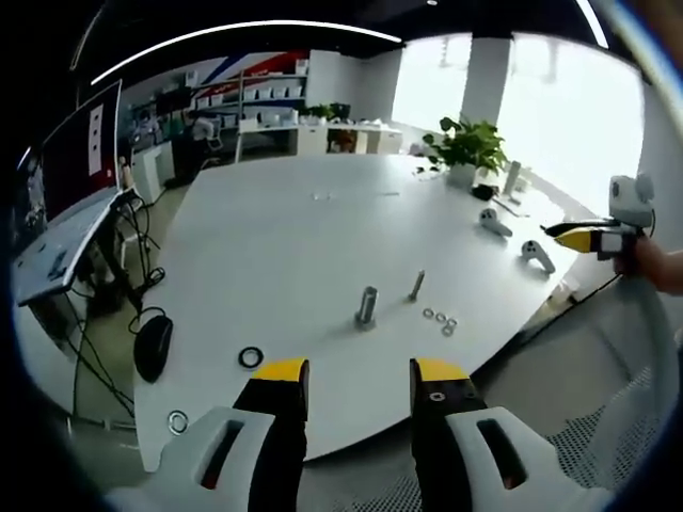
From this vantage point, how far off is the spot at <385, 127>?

311.0 centimeters.

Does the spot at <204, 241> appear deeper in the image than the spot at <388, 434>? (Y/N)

Y.

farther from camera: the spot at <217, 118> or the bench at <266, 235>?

The spot at <217, 118>.

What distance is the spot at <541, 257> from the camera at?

48.0 centimeters.

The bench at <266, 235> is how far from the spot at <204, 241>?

15.3 centimeters.

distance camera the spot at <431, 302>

36.7 centimeters.

